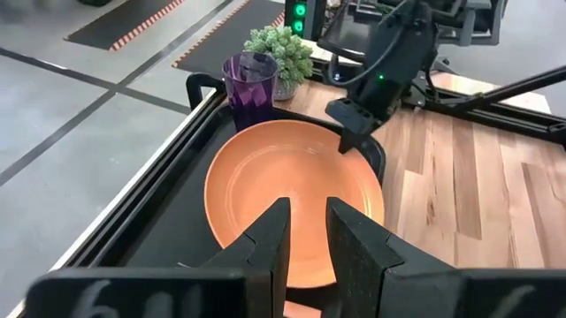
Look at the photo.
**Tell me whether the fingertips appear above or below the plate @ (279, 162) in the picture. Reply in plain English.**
In the picture, the fingertips are below the plate @ (279, 162).

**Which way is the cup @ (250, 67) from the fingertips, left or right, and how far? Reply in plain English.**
Close to 2.8 in left.

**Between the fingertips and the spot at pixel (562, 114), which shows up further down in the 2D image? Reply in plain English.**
In the 2D image, the fingertips appear further down.

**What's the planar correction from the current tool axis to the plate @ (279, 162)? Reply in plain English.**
Shift 0.8 in left and 4.6 in down.

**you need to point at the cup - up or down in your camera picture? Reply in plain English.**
Nudge it up.

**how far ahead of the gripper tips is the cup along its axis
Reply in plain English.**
About 17.0 in.

